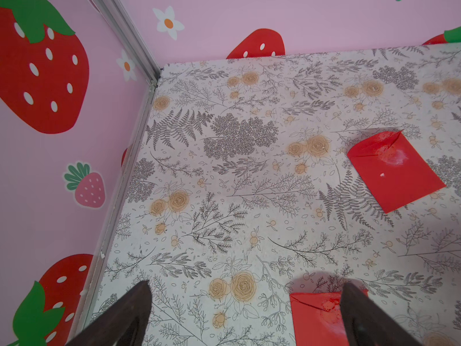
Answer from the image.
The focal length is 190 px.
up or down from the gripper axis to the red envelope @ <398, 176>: down
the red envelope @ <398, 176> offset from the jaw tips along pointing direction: 21.8 cm
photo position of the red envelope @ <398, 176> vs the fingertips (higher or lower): higher
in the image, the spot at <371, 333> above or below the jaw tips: below
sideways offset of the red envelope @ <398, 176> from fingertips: right 23.9 cm
